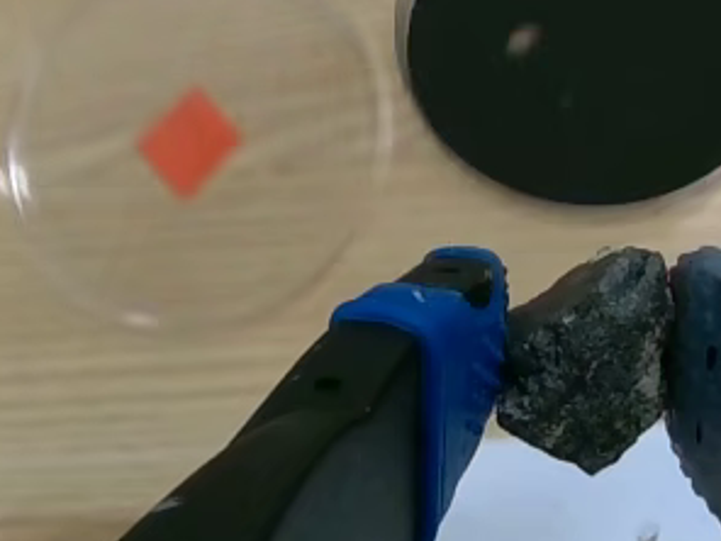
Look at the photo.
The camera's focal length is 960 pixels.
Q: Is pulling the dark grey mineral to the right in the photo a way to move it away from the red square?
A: yes
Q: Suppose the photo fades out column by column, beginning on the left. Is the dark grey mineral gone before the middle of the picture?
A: no
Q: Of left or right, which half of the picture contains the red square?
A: left
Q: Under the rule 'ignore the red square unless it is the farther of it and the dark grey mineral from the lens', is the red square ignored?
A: no
